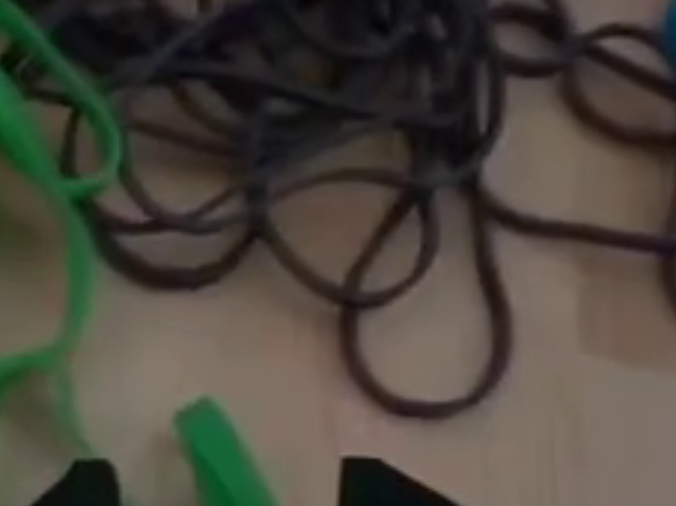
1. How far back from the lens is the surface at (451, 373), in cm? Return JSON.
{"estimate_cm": 16.2}
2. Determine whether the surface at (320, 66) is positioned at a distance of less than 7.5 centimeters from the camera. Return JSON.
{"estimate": false}
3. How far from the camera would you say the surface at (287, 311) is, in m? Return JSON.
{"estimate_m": 0.156}
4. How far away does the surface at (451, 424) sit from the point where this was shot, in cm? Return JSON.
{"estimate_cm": 15.8}
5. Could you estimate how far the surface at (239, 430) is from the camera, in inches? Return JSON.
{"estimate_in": 5.6}
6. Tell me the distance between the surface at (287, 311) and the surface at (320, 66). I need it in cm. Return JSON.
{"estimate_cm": 4.7}
